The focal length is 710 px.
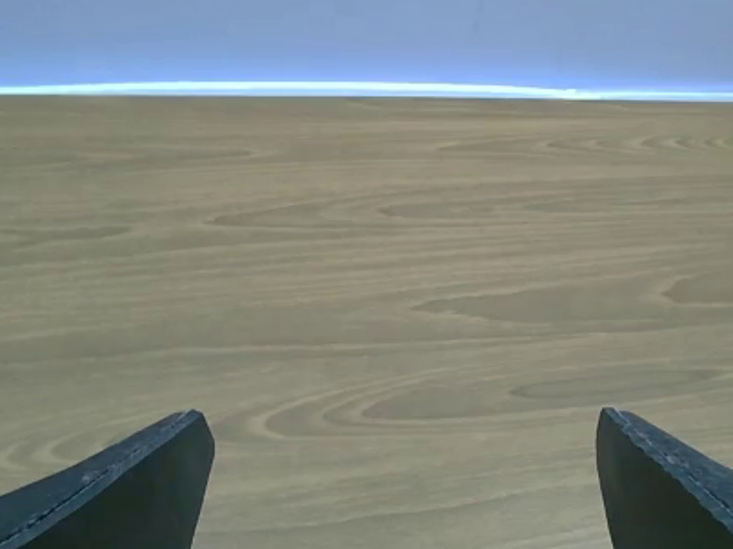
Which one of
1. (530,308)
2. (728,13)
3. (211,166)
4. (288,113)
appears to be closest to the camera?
(530,308)

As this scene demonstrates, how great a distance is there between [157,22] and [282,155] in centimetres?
13.8

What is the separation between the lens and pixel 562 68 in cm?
65.9

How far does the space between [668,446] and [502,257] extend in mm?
407

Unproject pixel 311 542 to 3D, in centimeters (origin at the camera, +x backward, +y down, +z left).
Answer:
(-36.1, 13.9, 2.9)

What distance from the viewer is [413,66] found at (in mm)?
635

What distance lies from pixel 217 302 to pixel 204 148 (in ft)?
0.497

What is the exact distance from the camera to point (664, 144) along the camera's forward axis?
24.74 inches

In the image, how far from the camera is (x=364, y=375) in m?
0.434

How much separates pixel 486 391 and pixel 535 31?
351 mm

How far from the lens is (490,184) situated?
0.565m

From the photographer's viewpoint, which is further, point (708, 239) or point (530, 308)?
point (708, 239)

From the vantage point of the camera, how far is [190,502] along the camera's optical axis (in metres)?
0.139

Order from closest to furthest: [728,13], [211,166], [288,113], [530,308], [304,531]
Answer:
[304,531] < [530,308] < [211,166] < [288,113] < [728,13]

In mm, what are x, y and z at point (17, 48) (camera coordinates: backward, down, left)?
(-576, -168, 261)

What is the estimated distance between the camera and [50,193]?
0.513m

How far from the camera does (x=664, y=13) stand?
633 mm

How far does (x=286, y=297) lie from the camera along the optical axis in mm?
470

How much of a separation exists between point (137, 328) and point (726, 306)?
408mm

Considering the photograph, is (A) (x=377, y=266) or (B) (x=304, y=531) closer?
(B) (x=304, y=531)

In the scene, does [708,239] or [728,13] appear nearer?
[708,239]

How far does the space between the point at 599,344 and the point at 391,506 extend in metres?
0.187

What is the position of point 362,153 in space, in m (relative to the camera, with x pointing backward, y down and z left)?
(-0.575, -0.094, 0.002)
